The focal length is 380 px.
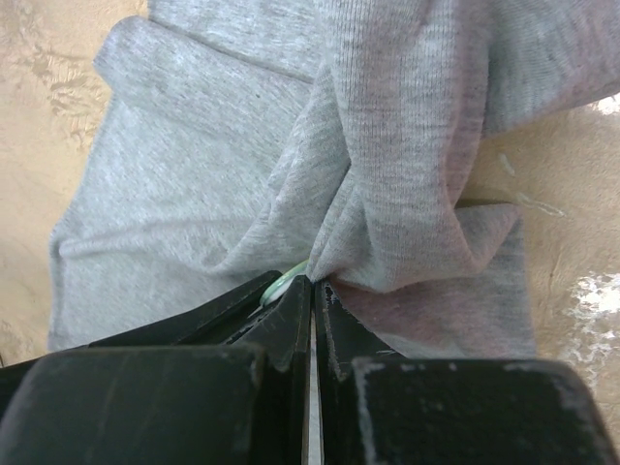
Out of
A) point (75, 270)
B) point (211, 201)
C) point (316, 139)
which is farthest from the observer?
point (75, 270)

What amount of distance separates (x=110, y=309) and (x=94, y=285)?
23 millimetres

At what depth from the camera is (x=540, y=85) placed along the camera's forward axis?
11.2cm

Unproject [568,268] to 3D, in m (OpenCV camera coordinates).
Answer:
(0.093, 0.011, 0.140)

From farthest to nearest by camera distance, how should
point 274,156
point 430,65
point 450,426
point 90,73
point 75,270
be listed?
point 75,270 > point 90,73 > point 274,156 > point 430,65 > point 450,426

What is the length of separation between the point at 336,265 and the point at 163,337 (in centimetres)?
6.8

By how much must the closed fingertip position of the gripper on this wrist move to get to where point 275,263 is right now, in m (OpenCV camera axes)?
(-0.017, -0.006, 0.021)

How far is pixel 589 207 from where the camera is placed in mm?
133

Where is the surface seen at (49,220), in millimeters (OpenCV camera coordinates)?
(-214, -14, 301)

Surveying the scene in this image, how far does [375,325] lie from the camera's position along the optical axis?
0.518 ft

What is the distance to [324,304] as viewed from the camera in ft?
0.357

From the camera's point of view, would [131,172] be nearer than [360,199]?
No

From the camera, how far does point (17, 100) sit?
0.278 m

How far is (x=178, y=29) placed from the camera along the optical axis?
193 millimetres

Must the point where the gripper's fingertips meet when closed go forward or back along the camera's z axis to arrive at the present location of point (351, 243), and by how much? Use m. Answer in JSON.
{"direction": "back", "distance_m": 0.029}

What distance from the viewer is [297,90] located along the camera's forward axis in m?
0.162

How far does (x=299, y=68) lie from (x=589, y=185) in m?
0.122

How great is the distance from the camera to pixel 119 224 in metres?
0.253

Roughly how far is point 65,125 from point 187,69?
0.445 feet

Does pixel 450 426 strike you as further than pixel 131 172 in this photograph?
No

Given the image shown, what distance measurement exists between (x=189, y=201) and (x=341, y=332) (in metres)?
0.160

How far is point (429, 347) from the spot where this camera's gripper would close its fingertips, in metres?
0.054

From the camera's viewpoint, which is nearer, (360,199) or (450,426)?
(450,426)

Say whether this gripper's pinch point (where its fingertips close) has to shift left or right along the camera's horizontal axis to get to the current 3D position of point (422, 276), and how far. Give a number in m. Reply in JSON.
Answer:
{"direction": "right", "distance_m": 0.035}

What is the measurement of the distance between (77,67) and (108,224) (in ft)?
0.334

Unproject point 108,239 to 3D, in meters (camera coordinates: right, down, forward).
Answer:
(-0.144, 0.001, 0.261)

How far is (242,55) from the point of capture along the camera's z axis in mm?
179
